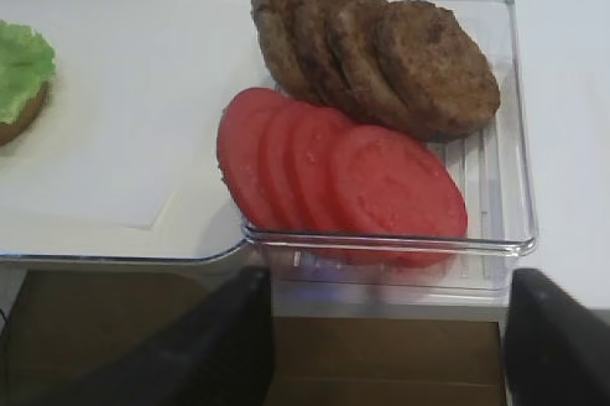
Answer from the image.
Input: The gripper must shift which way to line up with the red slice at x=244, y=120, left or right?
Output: left
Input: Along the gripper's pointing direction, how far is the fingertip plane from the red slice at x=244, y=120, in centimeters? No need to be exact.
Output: 17
